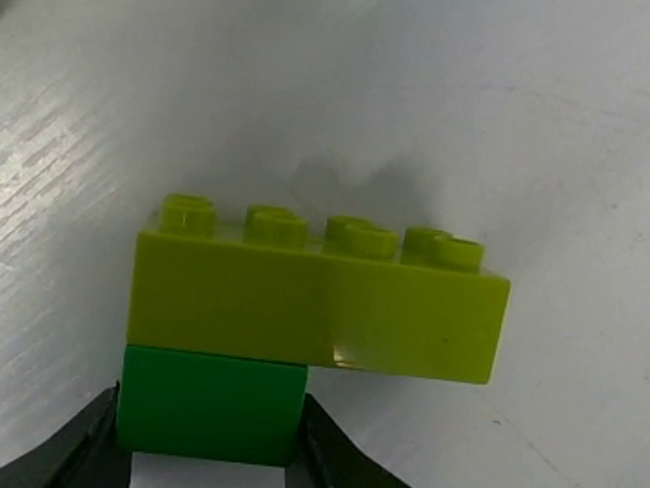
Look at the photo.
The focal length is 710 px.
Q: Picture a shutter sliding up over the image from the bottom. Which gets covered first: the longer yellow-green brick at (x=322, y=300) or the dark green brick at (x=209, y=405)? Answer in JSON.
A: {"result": "the dark green brick"}
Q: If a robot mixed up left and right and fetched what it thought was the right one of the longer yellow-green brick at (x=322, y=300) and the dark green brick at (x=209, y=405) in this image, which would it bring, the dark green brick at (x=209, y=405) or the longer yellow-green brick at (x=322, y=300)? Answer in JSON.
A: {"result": "the dark green brick"}
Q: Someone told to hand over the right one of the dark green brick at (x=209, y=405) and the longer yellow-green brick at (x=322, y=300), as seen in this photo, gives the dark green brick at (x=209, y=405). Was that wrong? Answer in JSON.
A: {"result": "yes"}
